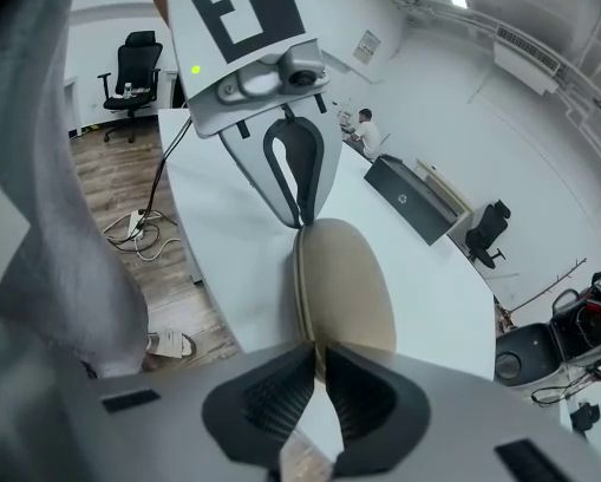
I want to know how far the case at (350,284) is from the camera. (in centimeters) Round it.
13 cm
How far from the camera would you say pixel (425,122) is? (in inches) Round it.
88 in
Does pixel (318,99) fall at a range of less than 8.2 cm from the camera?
no
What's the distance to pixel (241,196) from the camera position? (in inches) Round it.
10 in
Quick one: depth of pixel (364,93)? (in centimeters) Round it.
282 cm
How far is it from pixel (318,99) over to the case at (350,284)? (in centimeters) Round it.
15 cm
